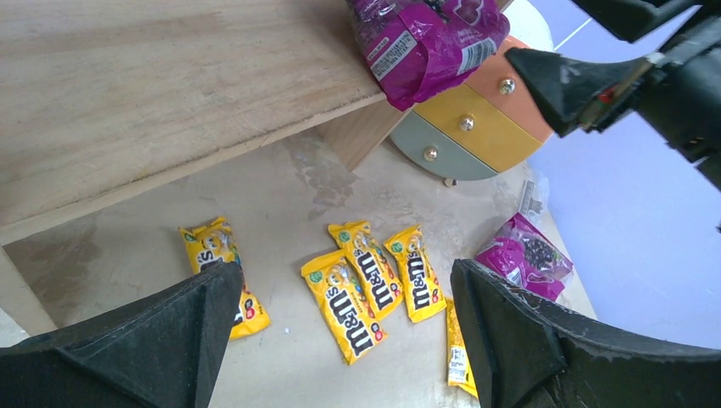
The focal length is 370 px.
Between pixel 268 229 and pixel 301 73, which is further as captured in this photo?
pixel 268 229

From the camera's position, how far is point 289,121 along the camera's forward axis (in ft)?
0.790

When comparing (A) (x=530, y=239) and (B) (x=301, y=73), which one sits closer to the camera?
(B) (x=301, y=73)

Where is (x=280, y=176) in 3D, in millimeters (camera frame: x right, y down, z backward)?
(-112, -41, -477)

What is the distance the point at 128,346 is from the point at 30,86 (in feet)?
0.544

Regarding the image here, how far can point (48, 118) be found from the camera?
0.550 ft

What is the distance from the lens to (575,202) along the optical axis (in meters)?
0.776

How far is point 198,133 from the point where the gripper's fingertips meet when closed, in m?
0.122

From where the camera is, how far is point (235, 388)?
0.345 meters

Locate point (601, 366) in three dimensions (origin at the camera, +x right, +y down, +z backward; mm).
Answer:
(39, 26, -59)

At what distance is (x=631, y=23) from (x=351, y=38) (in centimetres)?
20.5

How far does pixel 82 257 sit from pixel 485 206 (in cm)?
59.5

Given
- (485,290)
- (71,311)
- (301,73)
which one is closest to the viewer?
(485,290)

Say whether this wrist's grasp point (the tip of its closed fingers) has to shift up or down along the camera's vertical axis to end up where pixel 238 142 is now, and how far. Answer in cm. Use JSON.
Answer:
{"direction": "up", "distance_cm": 6.3}

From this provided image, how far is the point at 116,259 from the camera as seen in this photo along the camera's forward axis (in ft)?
1.122

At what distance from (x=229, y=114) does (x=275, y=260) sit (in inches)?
9.23

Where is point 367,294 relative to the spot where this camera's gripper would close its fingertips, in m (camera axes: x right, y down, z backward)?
(0.010, 0.082, -0.302)

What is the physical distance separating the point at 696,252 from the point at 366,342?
587 millimetres

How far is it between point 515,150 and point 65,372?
55.4 centimetres

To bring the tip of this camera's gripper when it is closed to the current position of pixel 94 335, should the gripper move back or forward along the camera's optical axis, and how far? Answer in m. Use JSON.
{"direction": "back", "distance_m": 0.074}

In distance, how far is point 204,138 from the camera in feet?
0.667

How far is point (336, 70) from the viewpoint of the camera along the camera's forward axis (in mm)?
290

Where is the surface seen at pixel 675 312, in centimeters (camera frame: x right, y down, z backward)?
(53.6, 18.1, -62.5)

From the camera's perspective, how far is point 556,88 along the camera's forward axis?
289mm

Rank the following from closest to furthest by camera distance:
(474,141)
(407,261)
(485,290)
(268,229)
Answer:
(485,290)
(268,229)
(407,261)
(474,141)

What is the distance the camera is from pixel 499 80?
459 mm

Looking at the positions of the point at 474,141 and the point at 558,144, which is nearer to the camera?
the point at 474,141
